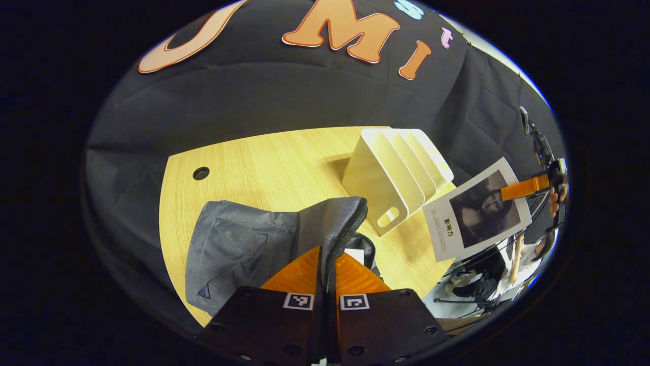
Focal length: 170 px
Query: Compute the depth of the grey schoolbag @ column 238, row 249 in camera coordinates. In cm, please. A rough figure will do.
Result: 28 cm
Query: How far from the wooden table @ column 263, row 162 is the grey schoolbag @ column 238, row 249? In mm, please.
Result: 329 mm
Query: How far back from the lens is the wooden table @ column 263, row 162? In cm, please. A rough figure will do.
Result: 51 cm
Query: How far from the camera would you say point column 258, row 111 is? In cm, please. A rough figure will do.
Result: 48 cm
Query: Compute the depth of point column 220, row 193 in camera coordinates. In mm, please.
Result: 394 mm
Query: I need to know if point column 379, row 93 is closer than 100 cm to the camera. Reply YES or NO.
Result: YES
